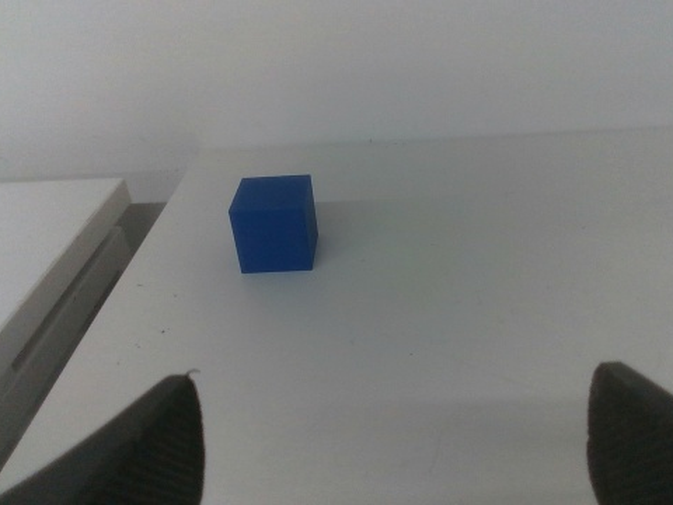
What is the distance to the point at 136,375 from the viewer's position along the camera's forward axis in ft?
1.202

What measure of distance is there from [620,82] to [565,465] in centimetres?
40.6

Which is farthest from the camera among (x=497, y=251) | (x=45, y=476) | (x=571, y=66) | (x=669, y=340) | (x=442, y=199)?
(x=571, y=66)

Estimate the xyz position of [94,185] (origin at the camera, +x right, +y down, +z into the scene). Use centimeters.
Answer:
(-21.4, -5.9, 58.1)

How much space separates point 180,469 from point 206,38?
20.75 inches

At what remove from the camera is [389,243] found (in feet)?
1.510

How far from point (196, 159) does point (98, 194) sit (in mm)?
99

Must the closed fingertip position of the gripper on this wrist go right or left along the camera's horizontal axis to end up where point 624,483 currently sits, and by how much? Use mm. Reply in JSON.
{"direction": "right", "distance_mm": 36}

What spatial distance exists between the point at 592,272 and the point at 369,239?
0.157 meters

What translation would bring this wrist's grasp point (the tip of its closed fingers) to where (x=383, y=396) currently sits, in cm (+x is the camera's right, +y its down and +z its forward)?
(1.4, 4.5, 21.4)

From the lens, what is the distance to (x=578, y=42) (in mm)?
550

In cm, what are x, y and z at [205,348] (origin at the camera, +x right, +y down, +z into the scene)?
(-7.7, 5.7, 38.1)

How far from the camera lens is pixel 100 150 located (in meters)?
0.644

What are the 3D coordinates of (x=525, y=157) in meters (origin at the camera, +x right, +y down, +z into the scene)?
(0.169, -0.085, 0.563)

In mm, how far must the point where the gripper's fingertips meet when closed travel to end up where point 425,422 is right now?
206

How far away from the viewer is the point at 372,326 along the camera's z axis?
0.384 m

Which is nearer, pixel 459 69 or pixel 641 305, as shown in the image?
pixel 641 305

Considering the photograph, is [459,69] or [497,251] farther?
[459,69]

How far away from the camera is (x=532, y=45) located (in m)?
0.554

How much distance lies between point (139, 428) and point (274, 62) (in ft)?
1.727

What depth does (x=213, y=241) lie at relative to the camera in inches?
19.11

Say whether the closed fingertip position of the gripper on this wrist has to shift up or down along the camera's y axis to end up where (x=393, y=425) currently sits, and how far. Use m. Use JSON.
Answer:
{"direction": "down", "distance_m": 0.055}

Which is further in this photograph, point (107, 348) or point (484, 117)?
point (484, 117)

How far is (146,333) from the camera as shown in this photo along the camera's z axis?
398mm

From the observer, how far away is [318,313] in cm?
39.9

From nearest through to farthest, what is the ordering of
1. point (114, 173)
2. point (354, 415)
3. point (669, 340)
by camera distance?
point (354, 415), point (669, 340), point (114, 173)

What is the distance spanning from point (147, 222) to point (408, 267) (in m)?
0.303
